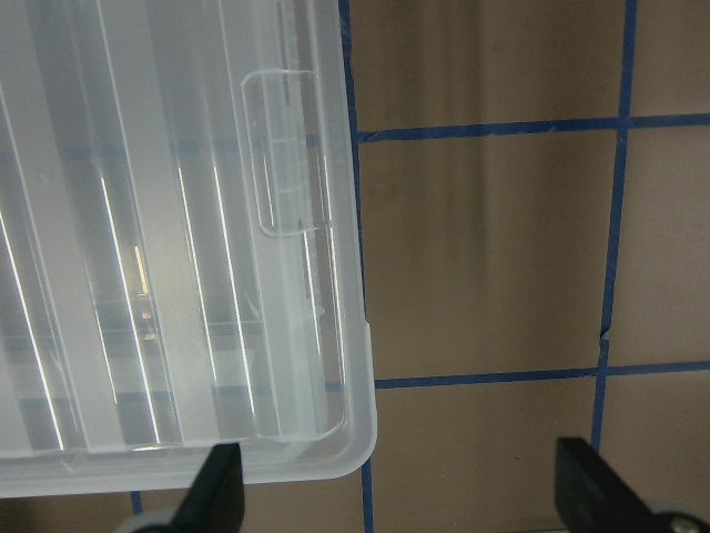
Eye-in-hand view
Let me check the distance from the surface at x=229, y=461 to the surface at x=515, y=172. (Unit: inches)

About 15.4 inches.

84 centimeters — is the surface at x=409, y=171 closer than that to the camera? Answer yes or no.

Yes.

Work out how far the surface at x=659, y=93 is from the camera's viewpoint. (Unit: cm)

About 44.2 centimeters.

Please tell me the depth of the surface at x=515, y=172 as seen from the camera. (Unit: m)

About 0.458 meters.

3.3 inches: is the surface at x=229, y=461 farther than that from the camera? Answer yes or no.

Yes.

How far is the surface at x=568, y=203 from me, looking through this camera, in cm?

About 46.7 centimeters.

